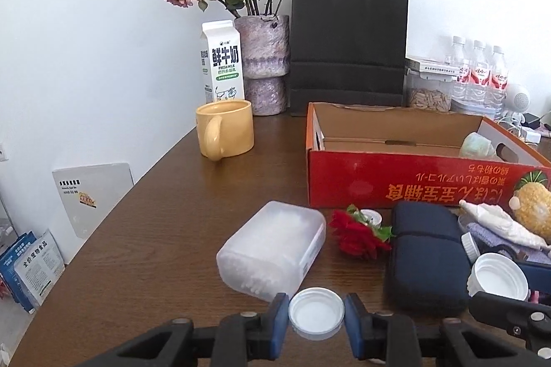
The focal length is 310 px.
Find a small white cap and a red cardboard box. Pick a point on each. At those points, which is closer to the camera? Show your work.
Small white cap: pixel (317, 313), depth ≈ 13.8 cm
Red cardboard box: pixel (423, 180), depth ≈ 32.9 cm
Comparison: 13.8 < 32.9
Closer: small white cap
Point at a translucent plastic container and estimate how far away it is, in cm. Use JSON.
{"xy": [274, 251], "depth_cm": 23.0}
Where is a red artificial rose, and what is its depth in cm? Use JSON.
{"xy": [357, 236], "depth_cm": 26.0}
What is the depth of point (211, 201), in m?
0.369
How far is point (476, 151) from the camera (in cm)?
41.5
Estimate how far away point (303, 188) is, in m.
0.398
